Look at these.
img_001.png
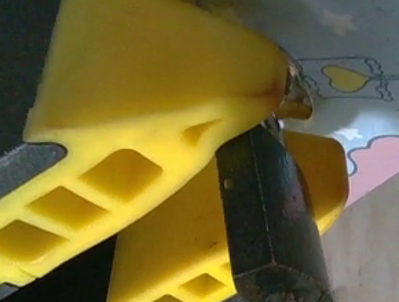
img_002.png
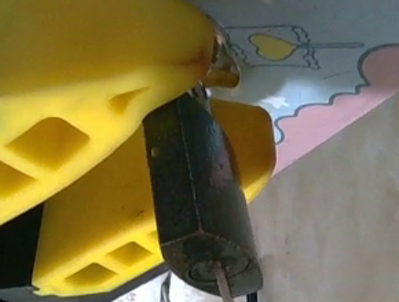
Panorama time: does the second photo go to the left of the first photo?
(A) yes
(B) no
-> B
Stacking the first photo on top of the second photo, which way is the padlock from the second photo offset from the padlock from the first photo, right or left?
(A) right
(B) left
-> B
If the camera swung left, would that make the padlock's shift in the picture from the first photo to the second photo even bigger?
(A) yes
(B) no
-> B
